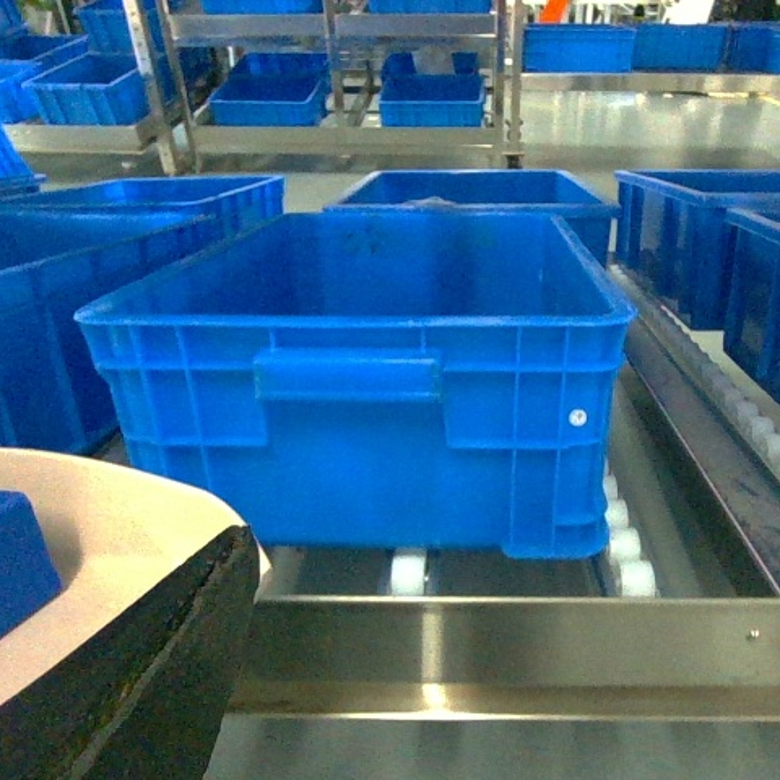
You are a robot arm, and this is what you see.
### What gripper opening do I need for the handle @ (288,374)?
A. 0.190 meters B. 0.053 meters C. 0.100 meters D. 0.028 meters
D

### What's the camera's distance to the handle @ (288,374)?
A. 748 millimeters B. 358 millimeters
B

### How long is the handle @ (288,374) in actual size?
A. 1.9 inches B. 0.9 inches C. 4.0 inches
C

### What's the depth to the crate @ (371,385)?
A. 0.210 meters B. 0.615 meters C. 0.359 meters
C

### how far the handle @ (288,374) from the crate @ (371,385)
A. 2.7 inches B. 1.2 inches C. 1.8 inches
C

